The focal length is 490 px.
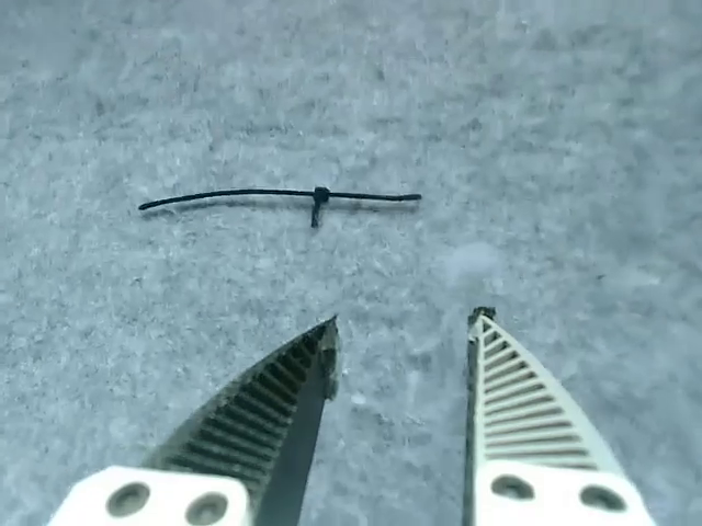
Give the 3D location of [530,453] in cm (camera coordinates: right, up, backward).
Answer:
(3.1, -3.3, -8.5)

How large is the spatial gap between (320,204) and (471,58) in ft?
0.23

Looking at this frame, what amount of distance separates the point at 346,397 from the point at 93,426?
0.301 feet

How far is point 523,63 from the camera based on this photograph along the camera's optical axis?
16.3 cm

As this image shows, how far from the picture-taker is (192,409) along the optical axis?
16.2 cm

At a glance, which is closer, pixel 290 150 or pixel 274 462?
pixel 274 462

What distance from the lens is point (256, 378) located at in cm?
10.8

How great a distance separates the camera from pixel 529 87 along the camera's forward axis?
160 mm

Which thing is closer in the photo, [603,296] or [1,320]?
[603,296]

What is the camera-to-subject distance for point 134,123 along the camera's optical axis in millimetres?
208

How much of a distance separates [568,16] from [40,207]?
0.22 meters

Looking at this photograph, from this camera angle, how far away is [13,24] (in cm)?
25.8

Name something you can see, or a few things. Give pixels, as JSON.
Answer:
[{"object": "thin black cable tie", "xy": [320, 195]}]

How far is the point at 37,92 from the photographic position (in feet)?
0.77

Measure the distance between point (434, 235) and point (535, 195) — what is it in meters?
0.03

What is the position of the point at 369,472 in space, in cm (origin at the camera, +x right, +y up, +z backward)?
(0.5, -5.9, -13.9)

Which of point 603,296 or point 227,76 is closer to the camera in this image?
point 603,296

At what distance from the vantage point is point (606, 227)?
0.459 ft
